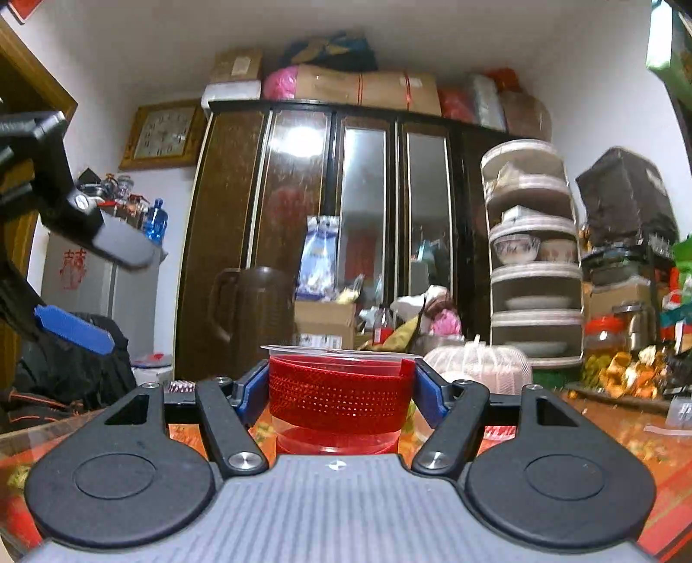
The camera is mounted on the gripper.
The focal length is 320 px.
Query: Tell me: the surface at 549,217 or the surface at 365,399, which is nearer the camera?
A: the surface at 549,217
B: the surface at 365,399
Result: B
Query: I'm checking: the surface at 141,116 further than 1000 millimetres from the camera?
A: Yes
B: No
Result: A
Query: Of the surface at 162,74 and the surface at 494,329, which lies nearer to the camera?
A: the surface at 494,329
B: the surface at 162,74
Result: A
